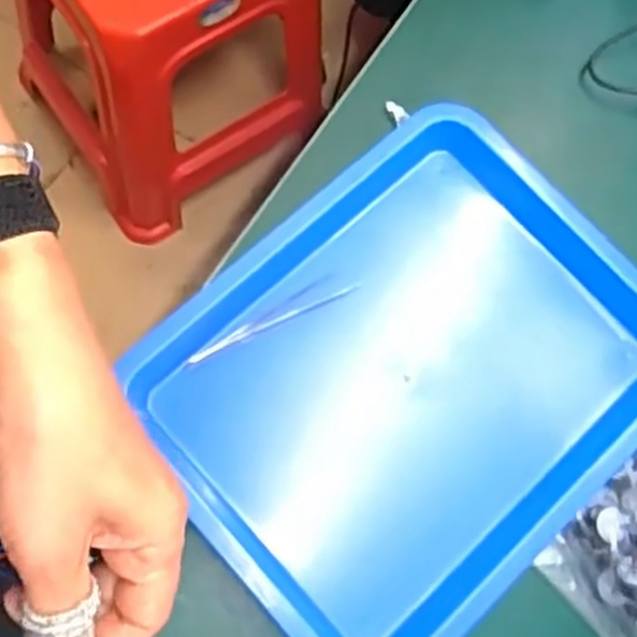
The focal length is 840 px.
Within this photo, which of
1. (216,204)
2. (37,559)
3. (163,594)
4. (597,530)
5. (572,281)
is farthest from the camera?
(216,204)

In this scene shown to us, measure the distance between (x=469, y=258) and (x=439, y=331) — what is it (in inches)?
2.24

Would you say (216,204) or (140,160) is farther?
(216,204)

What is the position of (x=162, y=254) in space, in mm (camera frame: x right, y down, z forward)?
(-253, -105, 1359)

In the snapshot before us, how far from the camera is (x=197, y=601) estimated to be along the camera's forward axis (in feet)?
1.718

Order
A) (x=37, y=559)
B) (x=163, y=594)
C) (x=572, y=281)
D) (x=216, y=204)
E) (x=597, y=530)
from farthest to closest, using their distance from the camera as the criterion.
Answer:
(x=216, y=204)
(x=572, y=281)
(x=597, y=530)
(x=163, y=594)
(x=37, y=559)

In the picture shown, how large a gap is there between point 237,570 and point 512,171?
1.068 feet

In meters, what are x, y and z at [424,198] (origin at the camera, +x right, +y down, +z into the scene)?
(0.077, -0.087, 0.610)

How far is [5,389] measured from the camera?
0.263 meters

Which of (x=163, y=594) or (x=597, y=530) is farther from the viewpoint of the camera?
(x=597, y=530)

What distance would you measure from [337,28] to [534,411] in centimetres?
104.7

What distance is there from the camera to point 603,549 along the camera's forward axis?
0.545 m

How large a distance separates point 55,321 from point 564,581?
41.2 cm

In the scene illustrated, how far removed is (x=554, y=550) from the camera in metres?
0.557

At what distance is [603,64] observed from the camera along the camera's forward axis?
25.31 inches

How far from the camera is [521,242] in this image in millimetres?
603

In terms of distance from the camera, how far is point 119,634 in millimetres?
309

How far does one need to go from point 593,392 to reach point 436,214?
164 millimetres

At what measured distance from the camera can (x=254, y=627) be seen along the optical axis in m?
0.530

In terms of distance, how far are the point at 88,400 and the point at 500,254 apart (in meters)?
0.398

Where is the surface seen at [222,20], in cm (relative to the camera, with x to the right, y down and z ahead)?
(-11.2, -35.0, 97.2)

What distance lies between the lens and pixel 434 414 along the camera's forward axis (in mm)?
607

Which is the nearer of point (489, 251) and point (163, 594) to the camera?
point (163, 594)
